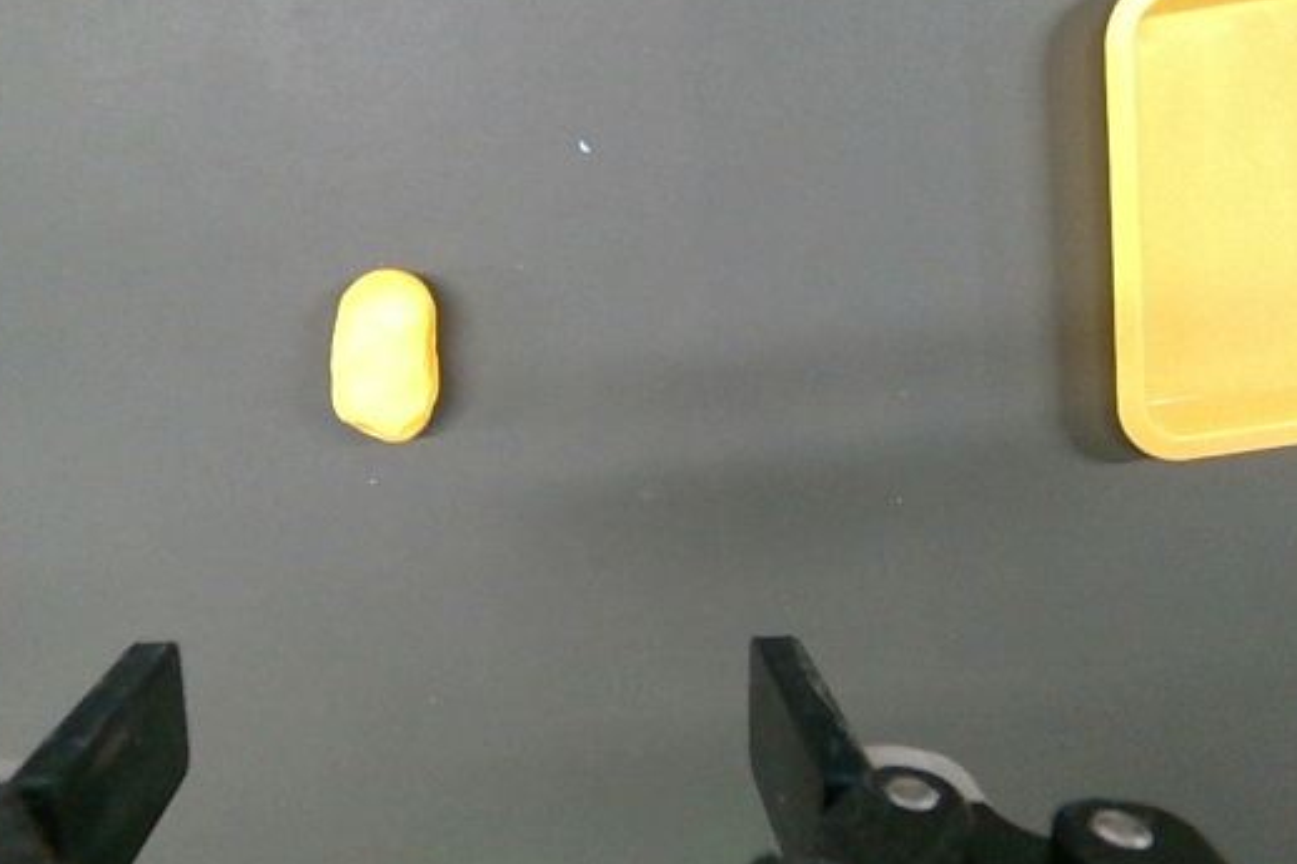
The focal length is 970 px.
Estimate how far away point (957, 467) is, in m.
0.56
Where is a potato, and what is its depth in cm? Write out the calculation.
Position in the image: (386, 351)
Edges: (385, 269), (385, 442)
Apparent size = 442 − 269 = 173 px
Real size ≈ 9.1 cm
Distance = focal length × real size ÷ apparent size = 970 × 9.1 ÷ 173 = 51.0 cm
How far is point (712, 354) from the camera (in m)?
0.55
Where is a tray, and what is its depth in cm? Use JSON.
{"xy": [1228, 199], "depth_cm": 51.8}
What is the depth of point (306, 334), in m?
0.55
